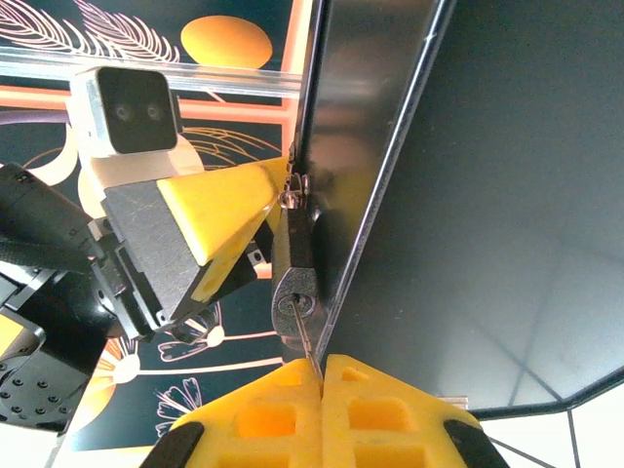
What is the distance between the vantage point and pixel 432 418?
6.3 cm

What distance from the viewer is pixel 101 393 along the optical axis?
70.1 cm

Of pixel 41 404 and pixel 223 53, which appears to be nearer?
pixel 41 404

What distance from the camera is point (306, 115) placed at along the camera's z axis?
5.05 inches

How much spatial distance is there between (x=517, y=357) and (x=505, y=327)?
0.098ft

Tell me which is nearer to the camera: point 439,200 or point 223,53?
point 439,200

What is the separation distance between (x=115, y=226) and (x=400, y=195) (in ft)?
0.396

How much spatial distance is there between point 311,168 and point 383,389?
0.081m

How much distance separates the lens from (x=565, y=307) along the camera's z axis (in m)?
0.140

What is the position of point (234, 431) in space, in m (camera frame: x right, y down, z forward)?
(-0.013, 0.034, 0.066)

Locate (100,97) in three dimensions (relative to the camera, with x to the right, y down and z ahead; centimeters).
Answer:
(-9.8, -6.6, 17.7)

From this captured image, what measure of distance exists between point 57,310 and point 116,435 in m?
0.573

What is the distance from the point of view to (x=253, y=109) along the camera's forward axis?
868 mm

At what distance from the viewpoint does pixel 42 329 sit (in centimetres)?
24.0

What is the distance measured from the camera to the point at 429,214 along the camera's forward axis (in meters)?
0.094

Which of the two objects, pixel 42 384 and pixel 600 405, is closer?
pixel 600 405

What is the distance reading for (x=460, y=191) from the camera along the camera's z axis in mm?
91

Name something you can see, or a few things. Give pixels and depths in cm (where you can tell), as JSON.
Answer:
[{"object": "dark padlock", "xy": [295, 283], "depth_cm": 11.7}, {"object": "thin key", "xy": [305, 343]}]
